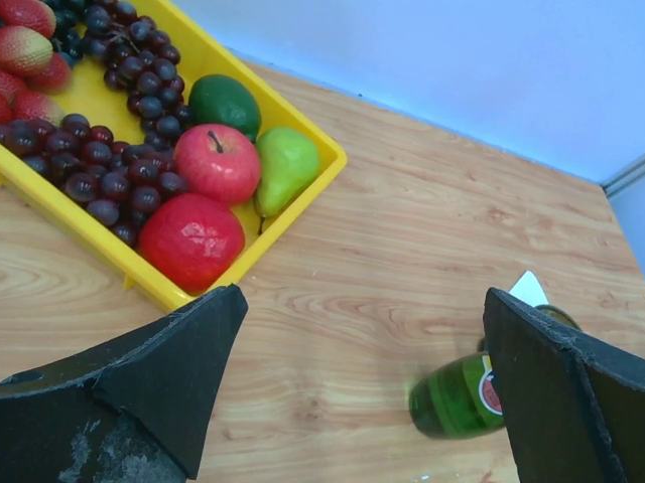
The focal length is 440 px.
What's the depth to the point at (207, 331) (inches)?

4.9

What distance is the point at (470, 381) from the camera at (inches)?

13.7

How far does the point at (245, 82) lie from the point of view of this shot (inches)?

18.3

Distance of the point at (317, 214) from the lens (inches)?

19.4

